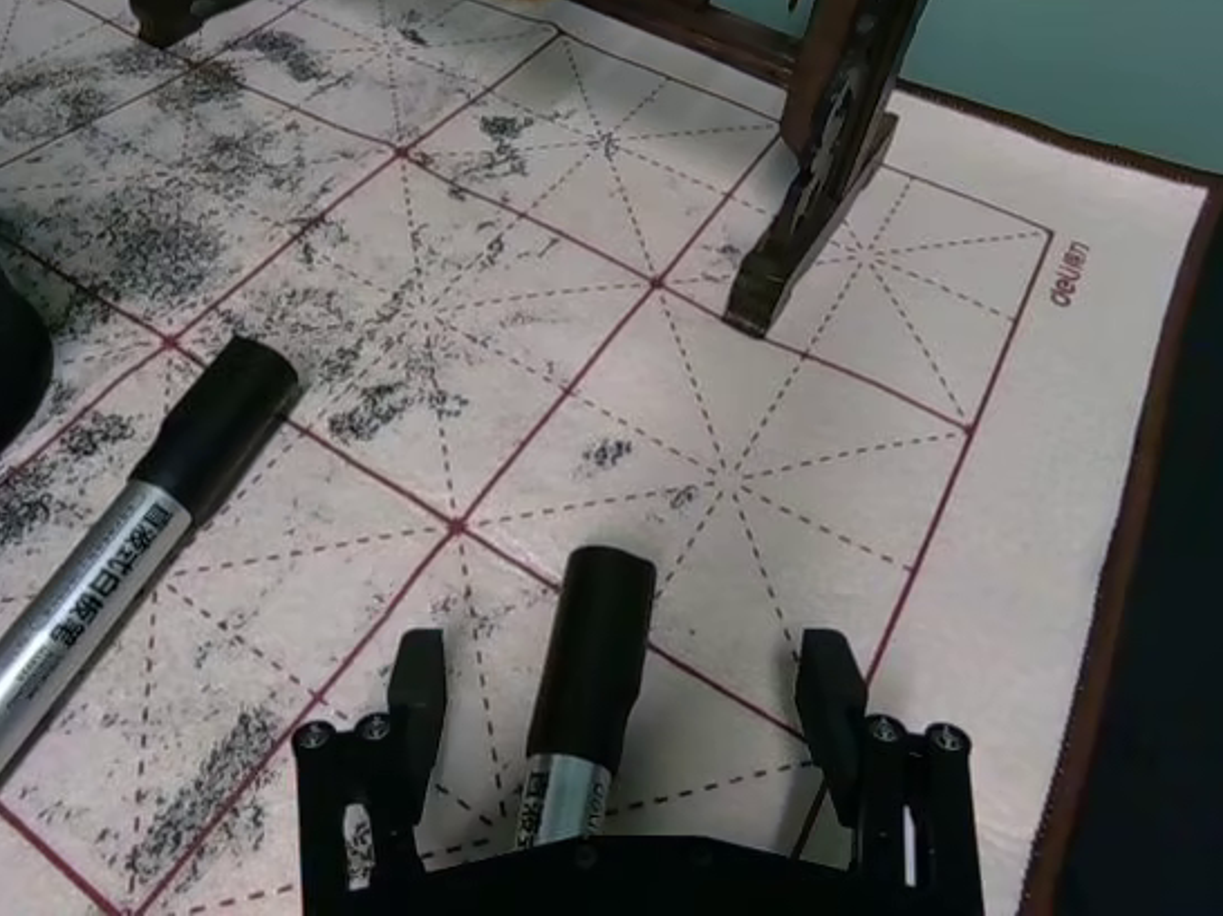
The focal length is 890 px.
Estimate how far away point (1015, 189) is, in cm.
30.7
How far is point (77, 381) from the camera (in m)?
0.234
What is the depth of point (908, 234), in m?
0.290
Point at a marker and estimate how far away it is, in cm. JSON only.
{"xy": [231, 410], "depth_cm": 21.4}
